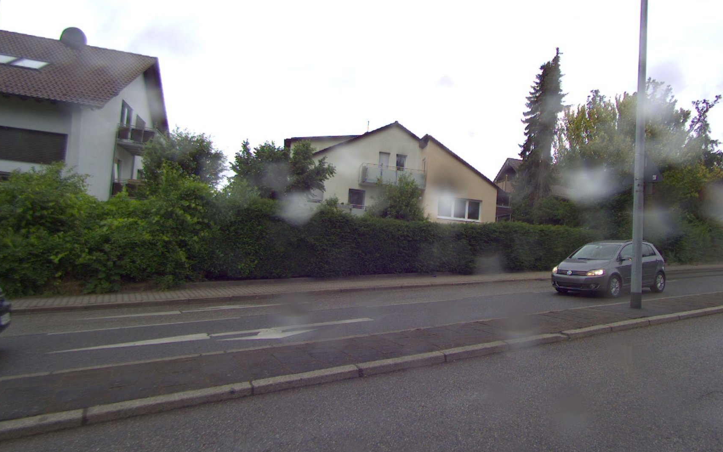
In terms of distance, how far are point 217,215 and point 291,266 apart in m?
2.93

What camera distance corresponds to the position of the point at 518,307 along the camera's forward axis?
8906 millimetres

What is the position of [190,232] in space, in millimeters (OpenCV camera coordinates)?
(-5180, 203, 12932)

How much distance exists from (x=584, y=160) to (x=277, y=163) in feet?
61.9

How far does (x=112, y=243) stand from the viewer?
39.2ft

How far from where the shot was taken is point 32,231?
1156cm

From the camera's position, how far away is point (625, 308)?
26.3 feet

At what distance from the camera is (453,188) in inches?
1138

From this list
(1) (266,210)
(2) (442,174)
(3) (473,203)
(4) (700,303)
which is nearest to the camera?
(4) (700,303)

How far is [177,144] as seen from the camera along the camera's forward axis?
15.9m

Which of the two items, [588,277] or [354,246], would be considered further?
[354,246]

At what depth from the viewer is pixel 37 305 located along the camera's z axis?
17.6ft

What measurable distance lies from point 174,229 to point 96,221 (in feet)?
6.97

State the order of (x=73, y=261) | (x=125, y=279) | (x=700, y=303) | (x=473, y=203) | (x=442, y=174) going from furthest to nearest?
(x=473, y=203) → (x=442, y=174) → (x=125, y=279) → (x=73, y=261) → (x=700, y=303)

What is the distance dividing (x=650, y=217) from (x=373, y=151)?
1860 cm

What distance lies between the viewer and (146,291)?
457 inches

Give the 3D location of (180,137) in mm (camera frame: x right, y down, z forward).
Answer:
(-6854, -3212, 16279)

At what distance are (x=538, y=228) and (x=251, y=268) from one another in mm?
14393

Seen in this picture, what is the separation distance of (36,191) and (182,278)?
4.38m

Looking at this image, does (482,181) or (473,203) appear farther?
(473,203)

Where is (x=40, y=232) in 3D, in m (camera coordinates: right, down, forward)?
(-8.59, 0.18, 11.59)

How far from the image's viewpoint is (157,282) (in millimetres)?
12448
